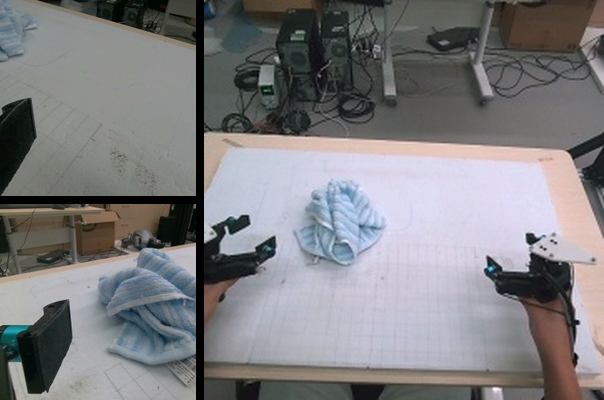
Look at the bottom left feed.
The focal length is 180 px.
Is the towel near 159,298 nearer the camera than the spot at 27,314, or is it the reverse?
The towel near 159,298 is in front.
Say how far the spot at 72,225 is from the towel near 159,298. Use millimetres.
My estimate is 1848 mm.
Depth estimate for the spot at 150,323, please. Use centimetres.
Close to 20.7 cm.
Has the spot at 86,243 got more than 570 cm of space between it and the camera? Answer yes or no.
no
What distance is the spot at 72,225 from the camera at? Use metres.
Around 1.849 m.
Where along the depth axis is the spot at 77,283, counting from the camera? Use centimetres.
Close to 35.4 cm.
